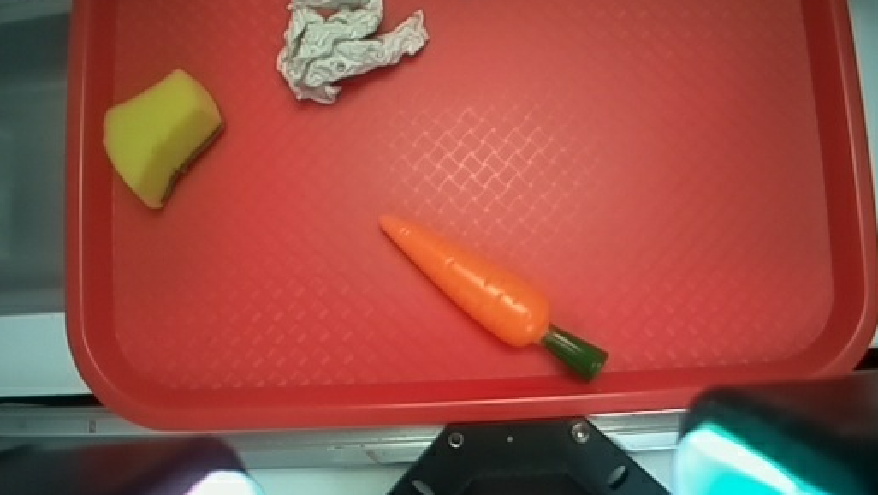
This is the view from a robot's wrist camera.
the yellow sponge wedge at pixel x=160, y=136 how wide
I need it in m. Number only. 0.042
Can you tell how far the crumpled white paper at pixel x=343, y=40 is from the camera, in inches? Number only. 10.4
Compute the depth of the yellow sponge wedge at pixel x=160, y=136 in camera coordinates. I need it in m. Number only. 0.261
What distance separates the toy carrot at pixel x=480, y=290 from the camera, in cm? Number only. 27.4
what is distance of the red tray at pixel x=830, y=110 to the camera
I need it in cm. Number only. 29.5
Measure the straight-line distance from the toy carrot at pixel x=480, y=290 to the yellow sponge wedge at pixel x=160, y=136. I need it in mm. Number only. 169
